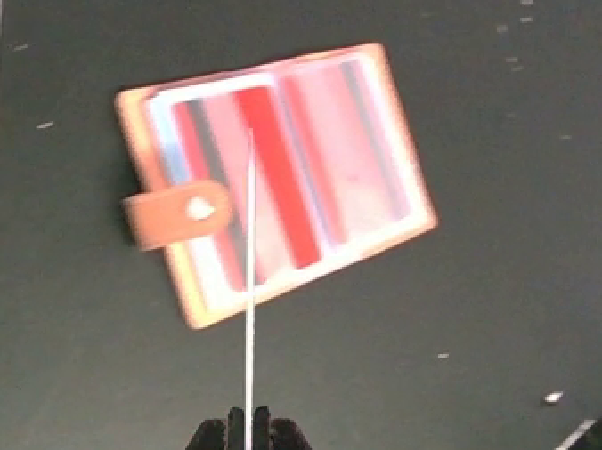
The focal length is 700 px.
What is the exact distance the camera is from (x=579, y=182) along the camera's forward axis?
0.486 metres

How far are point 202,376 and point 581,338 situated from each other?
275mm

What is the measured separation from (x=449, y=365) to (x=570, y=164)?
0.184 meters

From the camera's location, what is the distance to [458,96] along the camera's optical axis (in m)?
0.423

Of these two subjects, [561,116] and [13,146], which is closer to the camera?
[13,146]

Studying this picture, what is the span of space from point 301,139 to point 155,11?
0.298 feet

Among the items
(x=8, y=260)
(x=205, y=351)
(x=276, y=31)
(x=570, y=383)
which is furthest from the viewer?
(x=570, y=383)

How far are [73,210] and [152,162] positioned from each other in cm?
4.0

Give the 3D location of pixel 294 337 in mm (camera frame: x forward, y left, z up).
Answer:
(325, 3, -52)

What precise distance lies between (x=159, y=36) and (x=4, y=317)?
0.138 m

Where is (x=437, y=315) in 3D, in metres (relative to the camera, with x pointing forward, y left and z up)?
(0.383, -0.072, -0.049)

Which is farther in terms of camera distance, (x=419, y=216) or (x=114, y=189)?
(x=419, y=216)

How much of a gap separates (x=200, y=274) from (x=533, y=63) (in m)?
0.295

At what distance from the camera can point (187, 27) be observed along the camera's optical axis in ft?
1.033

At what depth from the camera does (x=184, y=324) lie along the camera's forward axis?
29.2 centimetres

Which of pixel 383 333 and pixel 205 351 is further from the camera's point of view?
pixel 383 333

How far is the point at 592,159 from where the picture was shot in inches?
19.68

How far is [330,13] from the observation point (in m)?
0.370

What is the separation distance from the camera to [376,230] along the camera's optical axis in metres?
0.363

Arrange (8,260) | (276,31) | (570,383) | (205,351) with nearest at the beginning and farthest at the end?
1. (8,260)
2. (205,351)
3. (276,31)
4. (570,383)

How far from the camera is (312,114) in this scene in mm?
346

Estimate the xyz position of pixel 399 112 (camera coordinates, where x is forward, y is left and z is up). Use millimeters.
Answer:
(389, -54, 62)

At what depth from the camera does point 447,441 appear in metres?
0.374
